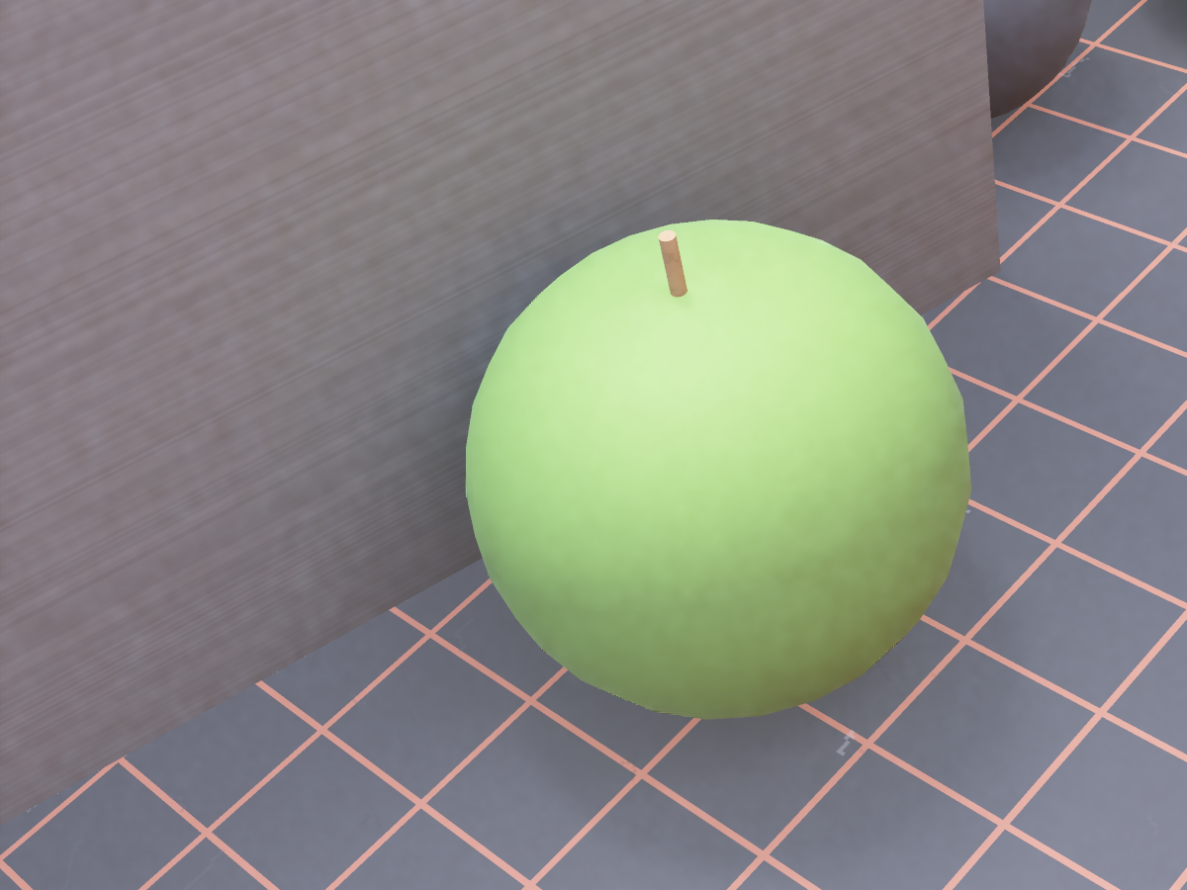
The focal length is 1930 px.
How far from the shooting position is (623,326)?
0.275 meters

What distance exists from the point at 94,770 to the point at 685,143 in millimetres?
146

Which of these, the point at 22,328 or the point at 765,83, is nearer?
the point at 22,328

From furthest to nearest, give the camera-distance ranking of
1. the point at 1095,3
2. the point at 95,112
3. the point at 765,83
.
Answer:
the point at 1095,3
the point at 765,83
the point at 95,112

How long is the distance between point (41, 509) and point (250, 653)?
5.2 cm

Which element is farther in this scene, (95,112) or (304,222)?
(304,222)

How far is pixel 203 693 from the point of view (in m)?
0.332

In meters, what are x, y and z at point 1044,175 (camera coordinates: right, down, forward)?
(0.092, -0.055, 0.396)

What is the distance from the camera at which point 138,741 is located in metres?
0.331

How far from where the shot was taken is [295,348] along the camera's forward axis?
0.302 m

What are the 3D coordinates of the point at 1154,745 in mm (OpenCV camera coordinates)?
(85, 45, 292)

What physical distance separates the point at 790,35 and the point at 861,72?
18mm

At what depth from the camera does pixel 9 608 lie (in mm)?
302

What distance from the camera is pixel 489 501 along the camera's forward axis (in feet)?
0.933

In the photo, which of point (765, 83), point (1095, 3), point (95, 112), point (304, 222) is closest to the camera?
point (95, 112)

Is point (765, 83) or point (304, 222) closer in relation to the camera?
point (304, 222)

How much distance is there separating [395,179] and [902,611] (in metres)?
0.100

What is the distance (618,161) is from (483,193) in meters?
0.025

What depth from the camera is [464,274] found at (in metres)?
0.311

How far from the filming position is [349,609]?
1.111ft

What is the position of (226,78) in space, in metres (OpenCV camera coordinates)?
(-0.052, -0.051, 0.271)

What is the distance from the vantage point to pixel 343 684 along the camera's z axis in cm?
33.3

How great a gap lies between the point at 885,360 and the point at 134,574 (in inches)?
4.92
